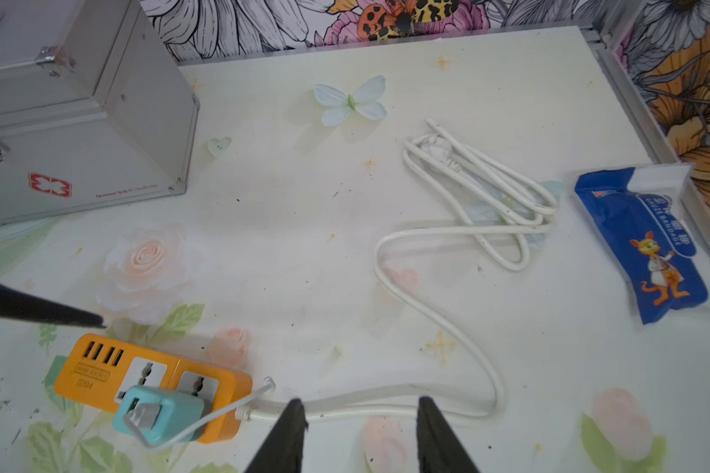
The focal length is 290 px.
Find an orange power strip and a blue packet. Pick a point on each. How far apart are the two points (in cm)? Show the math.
Orange power strip: at (109, 365), depth: about 25.0 cm
Blue packet: at (648, 238), depth: about 26.0 cm
Difference across the image: about 48.1 cm
Depth difference = 26.0 - 25.0 = 1.0 cm
Distance = sqrt(difference across the image^2 + depth difference^2) = sqrt(48.1^2 + 1.0^2) = 48.1 cm
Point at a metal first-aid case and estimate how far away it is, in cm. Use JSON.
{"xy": [74, 103], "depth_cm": 25.8}
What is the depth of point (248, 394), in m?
0.26
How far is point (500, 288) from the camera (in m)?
0.28
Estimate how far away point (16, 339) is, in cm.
29.9
